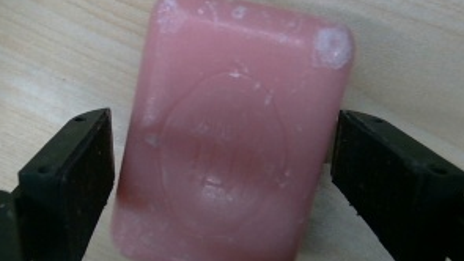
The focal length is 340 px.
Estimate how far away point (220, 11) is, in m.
0.072
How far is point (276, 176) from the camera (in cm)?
7.3
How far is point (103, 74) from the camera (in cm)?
11.9
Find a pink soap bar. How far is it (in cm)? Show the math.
Pixel: (244, 71)
Opposite edges: (132, 118), (322, 165)
Apparent size = √((322 − 132)² + (165 − 118)²) = 196 px
Physical size ≈ 4.2 cm
Distance = focal length × physical size ÷ apparent size = 340 × 4.2 ÷ 196 = 7.3 cm
